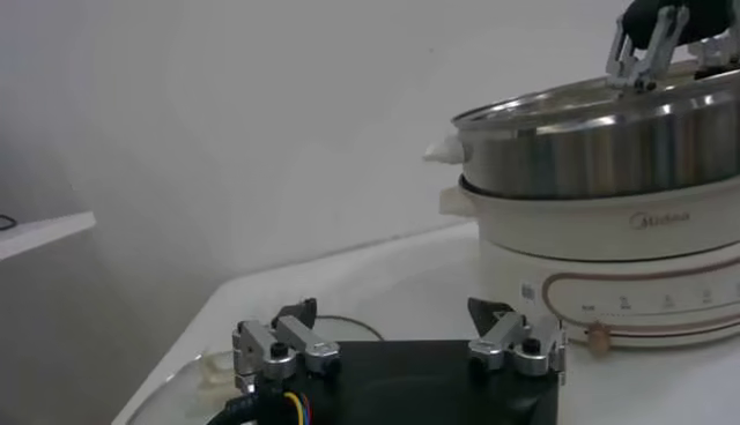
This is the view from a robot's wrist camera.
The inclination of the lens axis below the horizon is 15 degrees.
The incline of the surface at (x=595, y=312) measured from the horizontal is 88 degrees.
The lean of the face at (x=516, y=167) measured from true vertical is 1 degree.
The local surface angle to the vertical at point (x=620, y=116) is 4 degrees.
